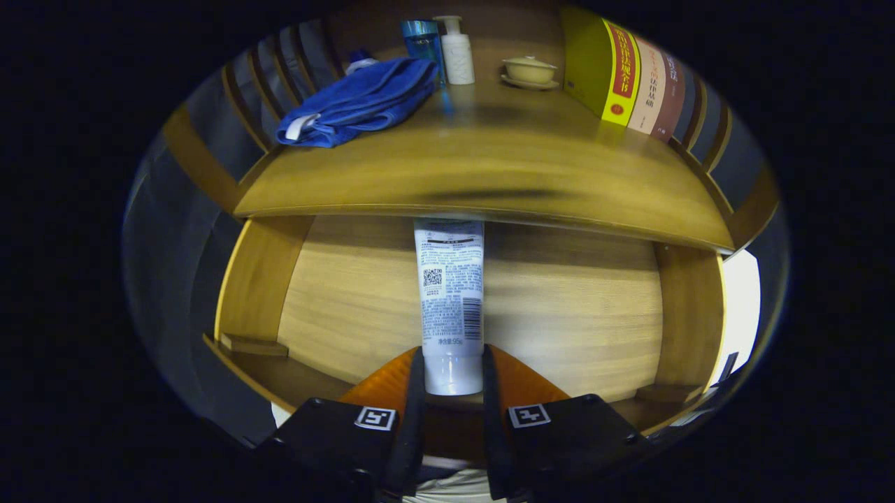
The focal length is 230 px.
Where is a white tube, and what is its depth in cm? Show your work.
Position in the image: (449, 293)
Edges: (421, 307), (482, 307)
Size in the image = 482 − 421 = 61 px
Real size ≈ 3.7 cm
Depth = focal length × real size / size in the image = 230 × 3.7 / 61 = 14.0 cm
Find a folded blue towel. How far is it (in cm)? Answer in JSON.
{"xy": [360, 101], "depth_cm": 15.3}
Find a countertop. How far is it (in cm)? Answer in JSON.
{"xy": [489, 175], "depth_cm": 14.4}
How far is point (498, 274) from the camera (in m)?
0.217
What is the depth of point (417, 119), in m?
0.198
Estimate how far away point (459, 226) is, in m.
0.144
